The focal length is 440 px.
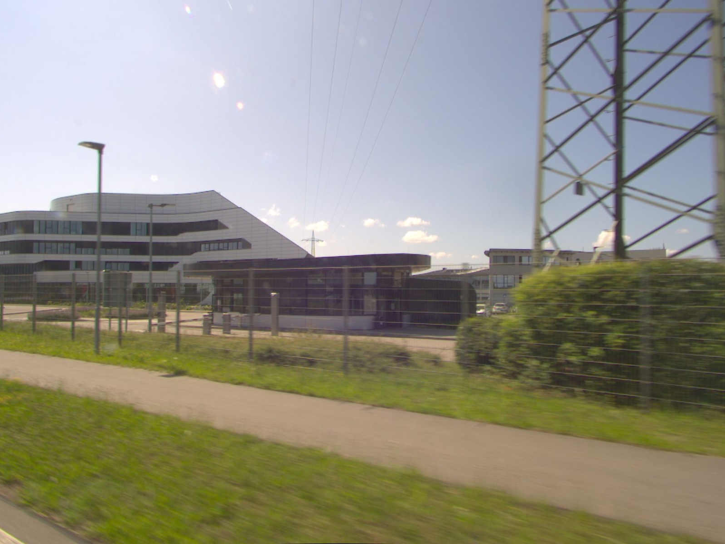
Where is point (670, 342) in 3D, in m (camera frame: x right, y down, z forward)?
(4.45, 0.99, 6.75)

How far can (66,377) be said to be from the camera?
7.76 metres

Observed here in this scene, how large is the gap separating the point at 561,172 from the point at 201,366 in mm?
9073

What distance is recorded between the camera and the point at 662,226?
1226 centimetres

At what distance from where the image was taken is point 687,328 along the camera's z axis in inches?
259

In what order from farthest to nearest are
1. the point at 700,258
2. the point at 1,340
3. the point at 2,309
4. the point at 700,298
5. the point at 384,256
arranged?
the point at 384,256
the point at 2,309
the point at 1,340
the point at 700,258
the point at 700,298

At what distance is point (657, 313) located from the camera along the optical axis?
23.0ft

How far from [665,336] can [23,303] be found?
60.9 ft

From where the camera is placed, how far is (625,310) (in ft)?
23.3

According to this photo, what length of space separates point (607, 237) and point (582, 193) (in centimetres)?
158

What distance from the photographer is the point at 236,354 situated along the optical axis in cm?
1053

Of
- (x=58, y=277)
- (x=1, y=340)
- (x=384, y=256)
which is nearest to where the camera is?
(x=1, y=340)

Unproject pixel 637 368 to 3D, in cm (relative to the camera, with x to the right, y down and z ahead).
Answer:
(424, 145, 717)

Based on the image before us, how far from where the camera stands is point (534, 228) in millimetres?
10980

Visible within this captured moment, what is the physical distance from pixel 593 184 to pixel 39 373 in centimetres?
1196

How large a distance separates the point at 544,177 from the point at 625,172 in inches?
148

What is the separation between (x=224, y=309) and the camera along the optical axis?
10.4 m

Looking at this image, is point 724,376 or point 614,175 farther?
point 614,175

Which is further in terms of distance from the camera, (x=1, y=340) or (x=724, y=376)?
(x=1, y=340)

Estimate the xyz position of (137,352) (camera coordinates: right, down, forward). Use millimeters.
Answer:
(-5537, 1912, 10571)

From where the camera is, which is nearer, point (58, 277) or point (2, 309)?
point (58, 277)

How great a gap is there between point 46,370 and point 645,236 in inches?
581

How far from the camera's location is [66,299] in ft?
45.1
